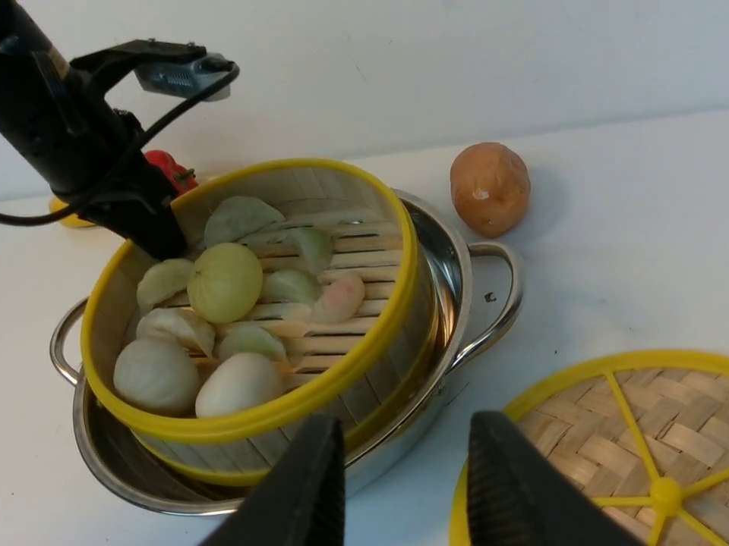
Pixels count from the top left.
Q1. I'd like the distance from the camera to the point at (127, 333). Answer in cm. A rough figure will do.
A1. It's 44 cm away.

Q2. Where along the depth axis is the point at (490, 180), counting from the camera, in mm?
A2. Maybe 521 mm.

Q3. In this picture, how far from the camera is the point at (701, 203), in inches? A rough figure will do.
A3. 20 in, roughly.

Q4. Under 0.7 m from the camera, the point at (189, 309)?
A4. yes

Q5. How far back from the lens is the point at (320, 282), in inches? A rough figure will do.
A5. 17 in or so.

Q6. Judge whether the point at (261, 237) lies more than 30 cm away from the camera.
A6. yes

